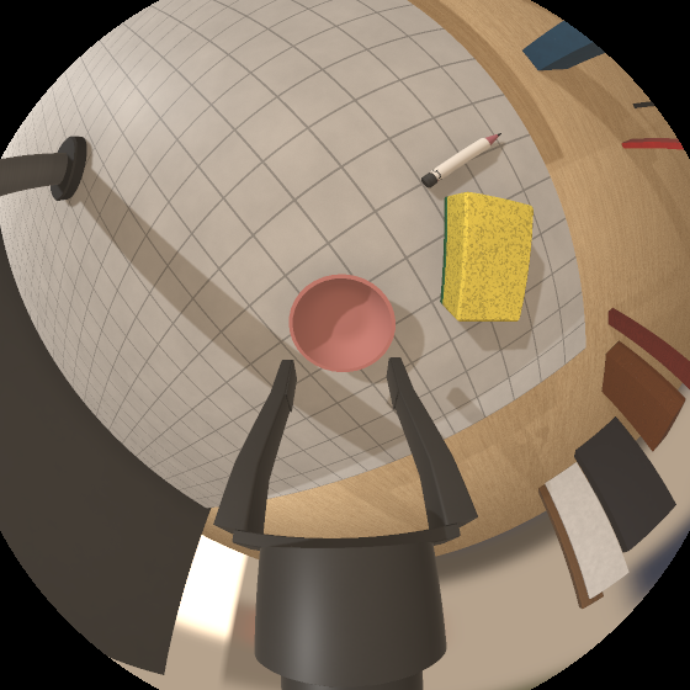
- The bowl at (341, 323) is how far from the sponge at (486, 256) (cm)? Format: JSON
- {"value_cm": 12.4}
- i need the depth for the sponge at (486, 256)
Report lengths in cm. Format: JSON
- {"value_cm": 13.7}
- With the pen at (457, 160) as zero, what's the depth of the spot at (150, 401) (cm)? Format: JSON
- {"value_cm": 14.0}
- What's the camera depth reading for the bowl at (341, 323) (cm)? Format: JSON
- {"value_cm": 20.3}
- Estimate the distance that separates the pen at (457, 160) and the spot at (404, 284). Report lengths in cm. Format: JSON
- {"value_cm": 11.0}
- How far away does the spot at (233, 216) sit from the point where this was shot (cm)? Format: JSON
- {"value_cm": 16.4}
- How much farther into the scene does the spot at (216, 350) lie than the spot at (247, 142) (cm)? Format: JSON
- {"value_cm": 9.0}
